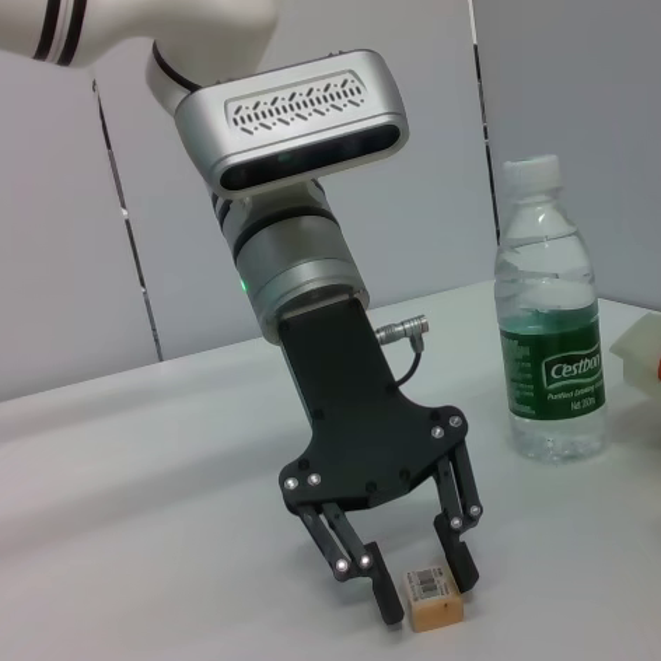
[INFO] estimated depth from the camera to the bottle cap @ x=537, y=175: 472 mm
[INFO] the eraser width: 22 mm
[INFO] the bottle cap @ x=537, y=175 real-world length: 30 mm
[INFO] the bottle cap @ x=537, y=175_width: 20 mm
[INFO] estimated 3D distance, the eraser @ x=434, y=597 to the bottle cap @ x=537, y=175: 233 mm
